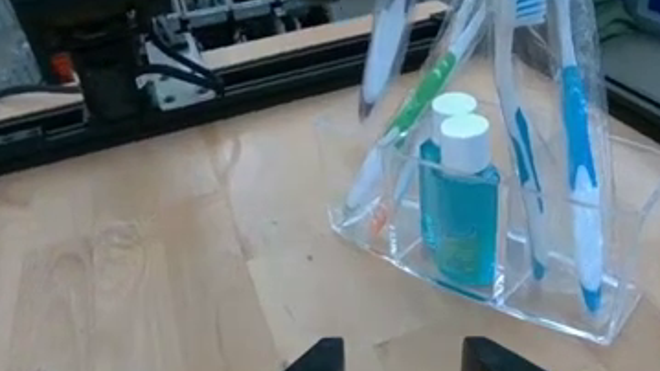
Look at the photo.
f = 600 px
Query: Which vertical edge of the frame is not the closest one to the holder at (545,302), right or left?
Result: Left.
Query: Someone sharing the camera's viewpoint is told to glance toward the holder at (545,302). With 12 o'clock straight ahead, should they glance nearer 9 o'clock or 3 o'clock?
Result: 3 o'clock.
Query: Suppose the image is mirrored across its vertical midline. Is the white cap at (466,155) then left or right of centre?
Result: Left.
